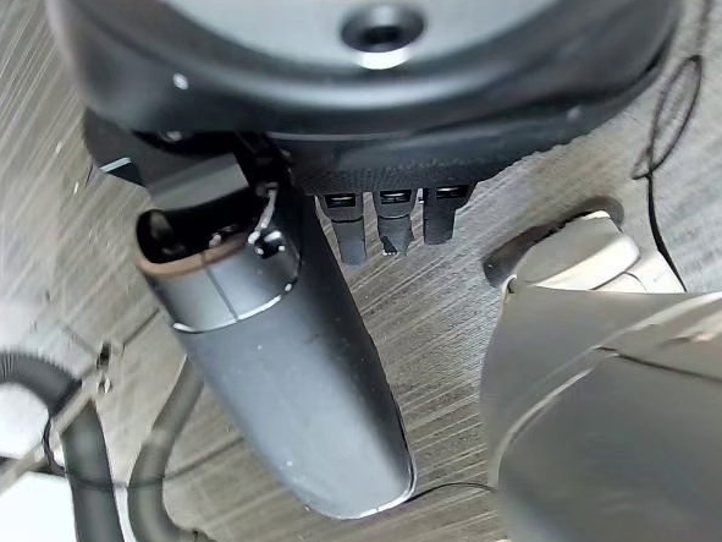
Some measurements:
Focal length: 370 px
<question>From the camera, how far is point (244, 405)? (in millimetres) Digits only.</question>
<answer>72</answer>
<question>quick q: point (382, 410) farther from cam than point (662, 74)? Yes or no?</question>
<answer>No.</answer>
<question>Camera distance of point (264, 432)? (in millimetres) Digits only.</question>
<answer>75</answer>
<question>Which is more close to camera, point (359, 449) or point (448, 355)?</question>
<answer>point (359, 449)</answer>
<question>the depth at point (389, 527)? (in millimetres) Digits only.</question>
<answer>773</answer>
